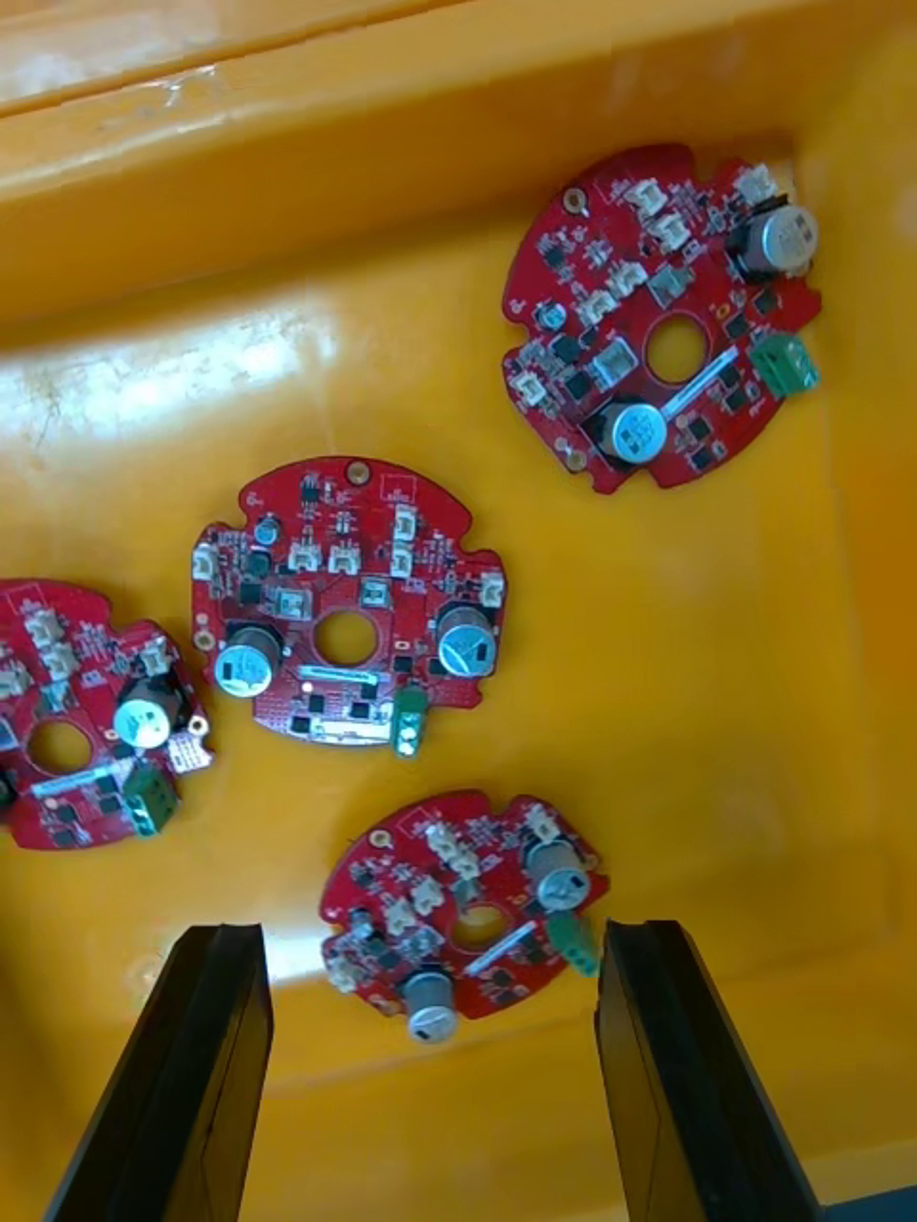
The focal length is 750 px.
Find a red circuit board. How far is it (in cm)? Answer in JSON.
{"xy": [610, 277], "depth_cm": 20.3}
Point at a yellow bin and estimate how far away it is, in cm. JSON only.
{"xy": [191, 256], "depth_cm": 19.6}
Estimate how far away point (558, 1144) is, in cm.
22.9
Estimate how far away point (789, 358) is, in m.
0.20
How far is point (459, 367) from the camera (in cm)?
21.7
